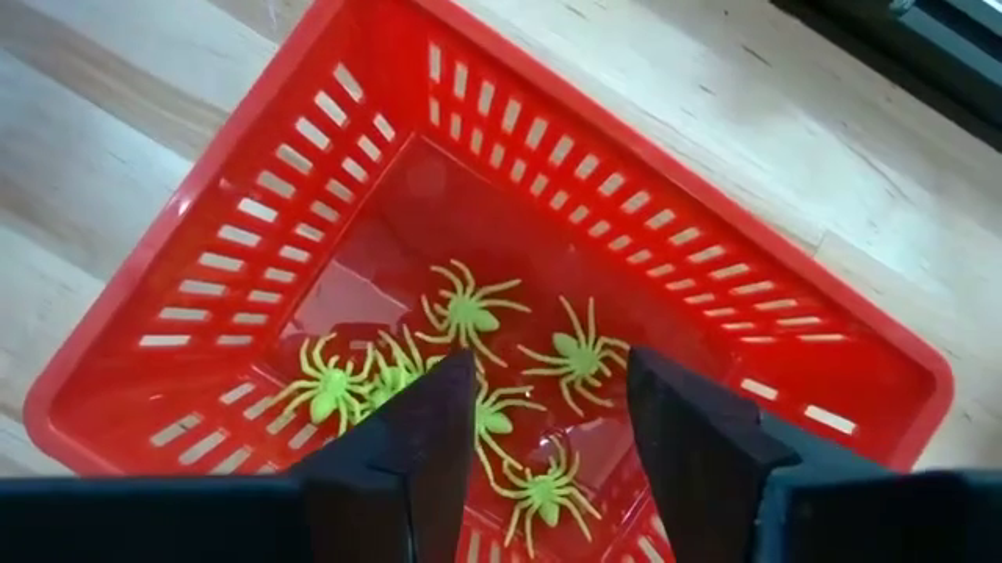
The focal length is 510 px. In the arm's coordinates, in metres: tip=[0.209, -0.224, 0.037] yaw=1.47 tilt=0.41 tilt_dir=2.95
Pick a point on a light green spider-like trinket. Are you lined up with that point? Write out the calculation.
Light green spider-like trinket: at (492, 423)
Where the gripper would land: (541, 350)
Gap right in the picture: about -0.014 m
Gap up in the picture: about -0.022 m
Picture right, in the arm's axes = (cos(yaw), sin(yaw)) = (cos(1.47), sin(1.47)) = (0.101, 0.995)
Picture up, in the arm's axes = (-sin(yaw), cos(yaw)) = (-0.995, 0.101)
Move = gap right * picture right + gap up * picture up = -0.014 * (0.101, 0.995) + (-0.022) * (-0.995, 0.101) = (0.020, -0.016) m
New position = tip + move = (0.209, -0.224) + (0.020, -0.016) = (0.229, -0.240) m
Distance to move = sqrt(0.020^2 + (-0.016)^2) = 0.026 m
Lined up (within 0.02 m)? 0.026 >= 0.02, so no
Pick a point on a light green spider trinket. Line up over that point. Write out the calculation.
Light green spider trinket: at (548, 493)
Where the gripper would land: (541, 350)
Gap right in the picture: about 0.002 m
Gap up in the picture: about -0.043 m
Picture right, in the arm's axes = (cos(yaw), sin(yaw)) = (cos(1.47), sin(1.47)) = (0.101, 0.995)
Picture up, in the arm's axes = (-sin(yaw), cos(yaw)) = (-0.995, 0.101)
Move = gap right * picture right + gap up * picture up = 0.002 * (0.101, 0.995) + (-0.043) * (-0.995, 0.101) = (0.043, -0.002) m
New position = tip + move = (0.209, -0.224) + (0.043, -0.002) = (0.252, -0.226) m
Distance to move = sqrt(0.043^2 + (-0.002)^2) = 0.043 m
Lined up already (within 0.02 m)? 0.043 >= 0.02, so no
